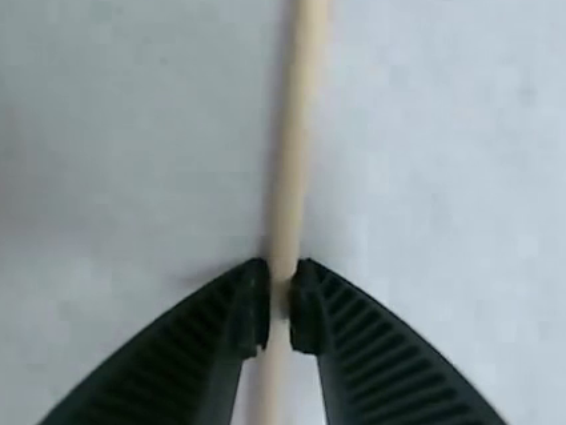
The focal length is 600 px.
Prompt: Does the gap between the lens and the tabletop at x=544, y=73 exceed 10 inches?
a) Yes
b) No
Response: b)

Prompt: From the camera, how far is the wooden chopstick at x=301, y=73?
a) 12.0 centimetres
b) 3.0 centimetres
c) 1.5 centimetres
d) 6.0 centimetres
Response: a)

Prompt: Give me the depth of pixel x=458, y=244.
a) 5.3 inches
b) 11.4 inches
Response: a)

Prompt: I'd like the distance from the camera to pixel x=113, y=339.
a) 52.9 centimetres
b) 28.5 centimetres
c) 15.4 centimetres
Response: c)

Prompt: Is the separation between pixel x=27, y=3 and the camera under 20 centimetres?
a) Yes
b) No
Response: a)

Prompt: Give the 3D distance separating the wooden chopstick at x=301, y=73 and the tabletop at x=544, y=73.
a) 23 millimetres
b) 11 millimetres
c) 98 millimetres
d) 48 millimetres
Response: d)

